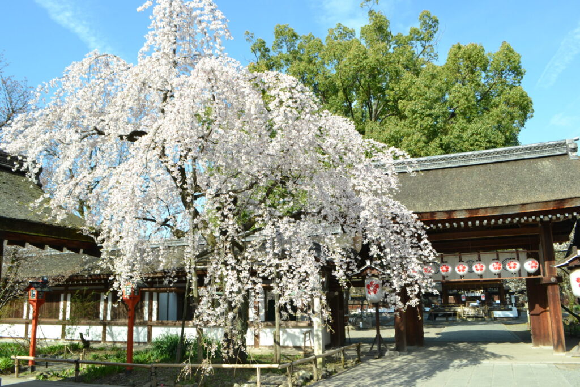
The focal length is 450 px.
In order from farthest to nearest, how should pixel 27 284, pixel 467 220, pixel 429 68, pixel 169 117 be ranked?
pixel 429 68 → pixel 27 284 → pixel 467 220 → pixel 169 117

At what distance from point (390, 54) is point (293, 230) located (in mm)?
21195

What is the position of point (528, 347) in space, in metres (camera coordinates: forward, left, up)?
(15.12, -8.01, -5.16)

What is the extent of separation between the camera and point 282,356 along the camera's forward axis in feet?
48.0

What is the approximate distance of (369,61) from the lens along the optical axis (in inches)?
1065

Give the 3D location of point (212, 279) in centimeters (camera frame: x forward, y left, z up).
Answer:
(1002, 174, -192)

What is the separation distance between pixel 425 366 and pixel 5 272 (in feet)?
44.1

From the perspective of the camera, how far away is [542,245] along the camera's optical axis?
13.2 meters

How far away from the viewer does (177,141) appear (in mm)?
9672

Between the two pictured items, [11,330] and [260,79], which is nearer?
[260,79]

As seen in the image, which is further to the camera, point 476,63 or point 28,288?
point 476,63

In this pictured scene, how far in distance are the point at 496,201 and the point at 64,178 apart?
12.0 metres

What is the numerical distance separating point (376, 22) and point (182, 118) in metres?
24.2

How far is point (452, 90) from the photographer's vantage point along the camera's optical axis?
26.0 meters

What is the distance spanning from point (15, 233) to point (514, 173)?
14.3m

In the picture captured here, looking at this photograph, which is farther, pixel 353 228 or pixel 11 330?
pixel 11 330

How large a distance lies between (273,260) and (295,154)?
2501 mm

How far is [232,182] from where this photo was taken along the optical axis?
11.1 metres

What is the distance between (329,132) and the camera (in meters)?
11.5

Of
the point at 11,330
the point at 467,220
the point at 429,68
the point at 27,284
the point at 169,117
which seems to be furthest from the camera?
the point at 429,68

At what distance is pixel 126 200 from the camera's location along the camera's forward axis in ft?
30.7

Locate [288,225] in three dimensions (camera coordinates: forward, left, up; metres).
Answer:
(10.44, 0.03, -0.74)

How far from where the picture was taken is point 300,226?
34.6ft
